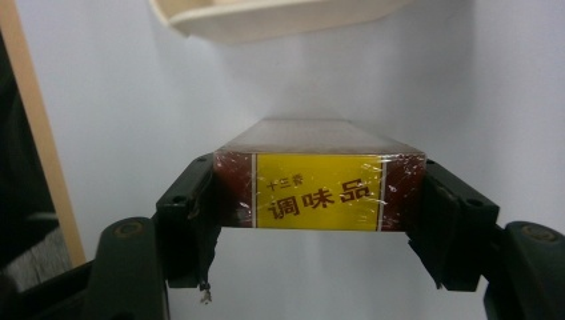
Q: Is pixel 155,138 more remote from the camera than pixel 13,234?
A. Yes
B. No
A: B
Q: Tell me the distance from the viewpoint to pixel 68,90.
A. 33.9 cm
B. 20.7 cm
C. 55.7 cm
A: B
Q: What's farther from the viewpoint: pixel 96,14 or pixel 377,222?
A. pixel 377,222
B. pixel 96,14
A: B
